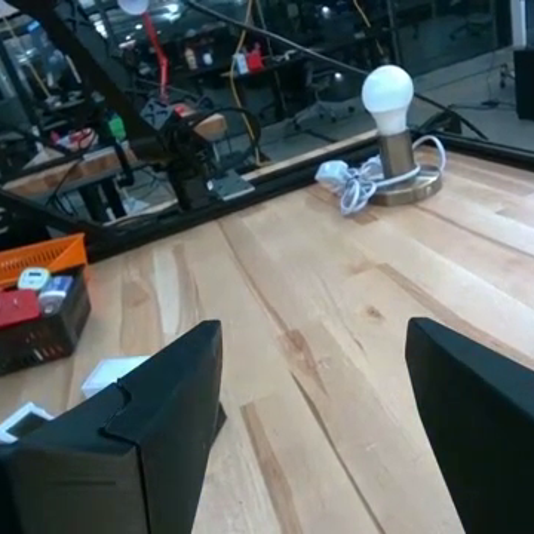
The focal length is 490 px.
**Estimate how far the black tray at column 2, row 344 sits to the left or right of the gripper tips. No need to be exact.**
27cm to the left

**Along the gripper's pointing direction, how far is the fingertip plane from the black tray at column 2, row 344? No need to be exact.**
29cm

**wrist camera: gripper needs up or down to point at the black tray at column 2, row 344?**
down

